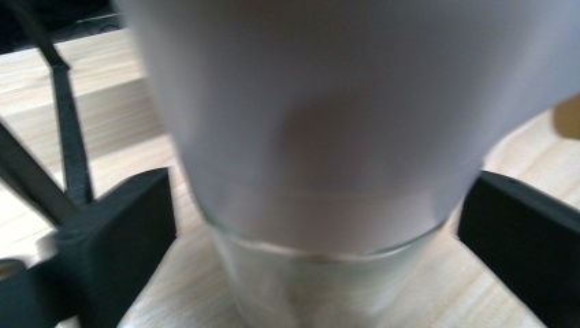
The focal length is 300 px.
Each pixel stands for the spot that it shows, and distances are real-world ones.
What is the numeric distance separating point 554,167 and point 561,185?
0.061 feet

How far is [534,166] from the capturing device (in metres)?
0.232

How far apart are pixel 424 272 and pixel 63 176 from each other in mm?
221

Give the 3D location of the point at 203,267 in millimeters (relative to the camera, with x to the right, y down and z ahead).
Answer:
(-42, 50, 144)

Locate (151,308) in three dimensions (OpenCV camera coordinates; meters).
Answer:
(-0.062, 0.064, 0.131)

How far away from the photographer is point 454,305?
0.428 feet

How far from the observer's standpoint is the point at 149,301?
0.435 feet

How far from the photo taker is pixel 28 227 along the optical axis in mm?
161

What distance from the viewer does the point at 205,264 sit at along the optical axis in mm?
145

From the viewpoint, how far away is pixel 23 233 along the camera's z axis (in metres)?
0.159

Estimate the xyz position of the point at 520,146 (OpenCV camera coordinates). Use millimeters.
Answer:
(192, -14, 246)

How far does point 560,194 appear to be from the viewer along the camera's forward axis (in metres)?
0.213

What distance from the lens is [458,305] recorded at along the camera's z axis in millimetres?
130

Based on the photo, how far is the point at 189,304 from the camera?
131 mm

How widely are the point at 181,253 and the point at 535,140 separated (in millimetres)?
291
